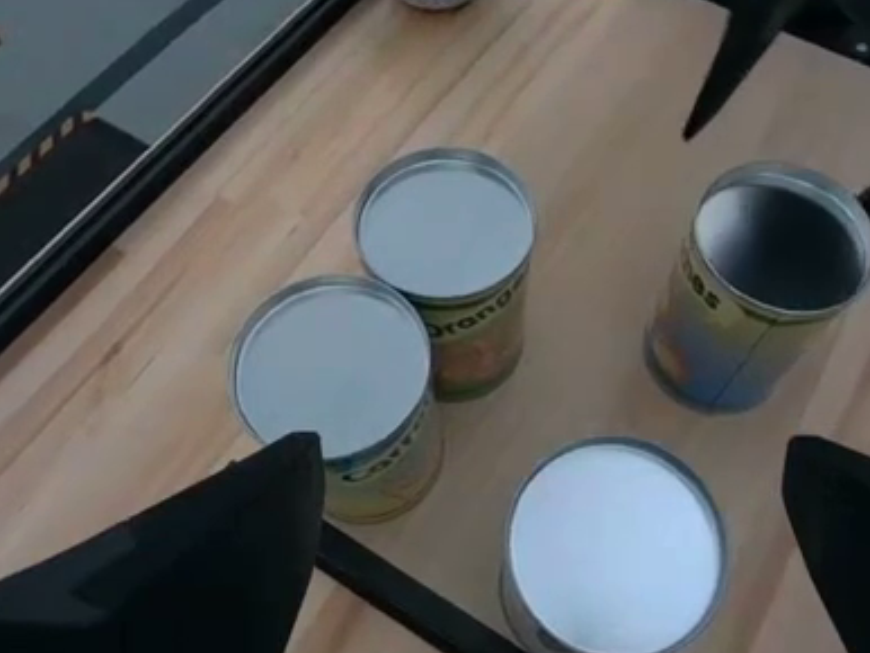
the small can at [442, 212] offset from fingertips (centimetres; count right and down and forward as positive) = [-3.3, -0.9, 18.1]
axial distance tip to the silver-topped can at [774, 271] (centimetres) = 16.8
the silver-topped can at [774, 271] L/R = right
